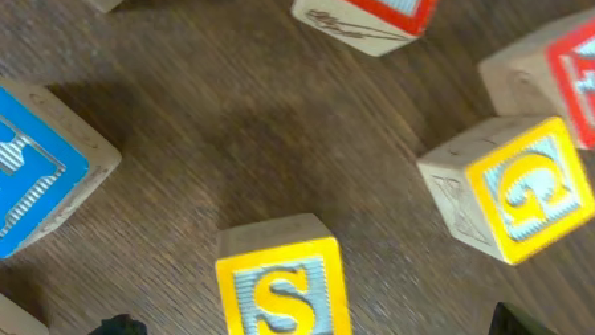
How far is the spot at [327, 213] from where the picture was taken?
1. 7.5 centimeters
2. 13.9 centimeters
3. 4.0 centimeters
4. 25.6 centimeters
2
I want to know how far the spot at [585, 209] is from the camera.
1. 1.1 centimeters
2. 2.5 centimeters
3. 5.3 centimeters
4. 11.5 centimeters
4
Report the depth value at the spot at [293, 69].
1. 7.2 centimeters
2. 13.3 centimeters
2
distance camera the spot at [528, 81]
1. 30.4 centimeters
2. 12.2 centimeters
3. 19.2 centimeters
2
How far does the spot at [298, 172] lie from the point of view of this shot?
1. 7.2 centimeters
2. 13.6 centimeters
2
